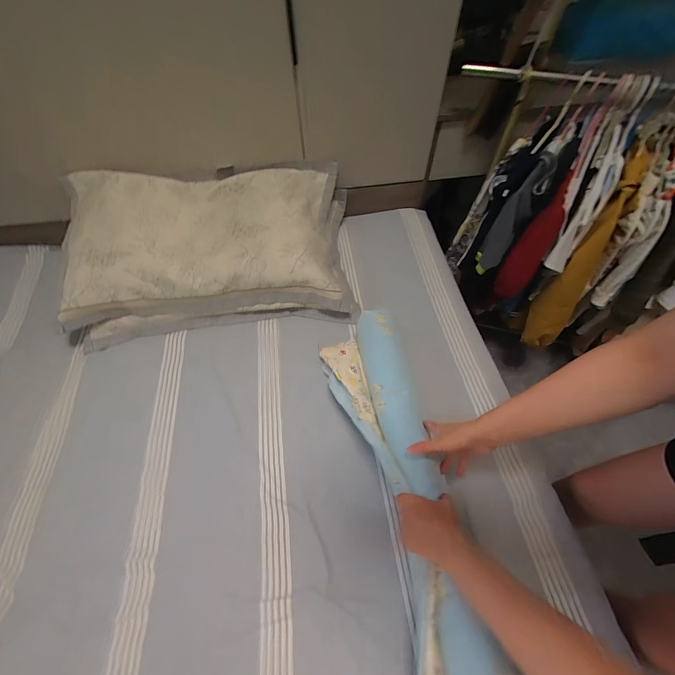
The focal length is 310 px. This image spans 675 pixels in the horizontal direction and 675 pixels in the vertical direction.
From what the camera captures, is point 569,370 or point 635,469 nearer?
point 569,370

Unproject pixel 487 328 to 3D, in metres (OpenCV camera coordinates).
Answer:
(0.576, -0.036, 1.188)

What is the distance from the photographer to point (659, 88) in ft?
2.023

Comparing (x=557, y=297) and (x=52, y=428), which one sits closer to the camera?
(x=52, y=428)

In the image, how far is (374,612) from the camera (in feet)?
1.645

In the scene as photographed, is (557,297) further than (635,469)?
Yes

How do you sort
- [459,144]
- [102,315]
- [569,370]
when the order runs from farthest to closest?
[459,144] > [102,315] > [569,370]

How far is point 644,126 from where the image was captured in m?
0.663

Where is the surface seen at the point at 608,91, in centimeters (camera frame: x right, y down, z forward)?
(58.1, -52.8, 66.2)

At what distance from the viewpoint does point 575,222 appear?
0.701 metres

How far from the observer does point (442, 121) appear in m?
0.775

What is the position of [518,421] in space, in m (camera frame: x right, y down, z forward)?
(0.244, 0.113, 0.416)

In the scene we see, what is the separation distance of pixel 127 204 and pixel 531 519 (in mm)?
1084

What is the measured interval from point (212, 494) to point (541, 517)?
2.064ft

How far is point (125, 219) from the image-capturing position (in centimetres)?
71.2

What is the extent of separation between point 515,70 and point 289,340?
30.33 inches

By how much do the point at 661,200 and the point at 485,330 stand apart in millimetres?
612

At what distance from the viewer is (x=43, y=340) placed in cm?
75.6

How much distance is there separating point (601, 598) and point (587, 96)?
95.0cm

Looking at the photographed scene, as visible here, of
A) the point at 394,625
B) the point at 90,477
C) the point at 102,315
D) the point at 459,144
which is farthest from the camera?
the point at 459,144

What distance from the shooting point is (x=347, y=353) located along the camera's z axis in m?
0.717

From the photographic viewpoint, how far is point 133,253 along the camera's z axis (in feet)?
2.273

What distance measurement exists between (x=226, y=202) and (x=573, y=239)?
33.23 inches
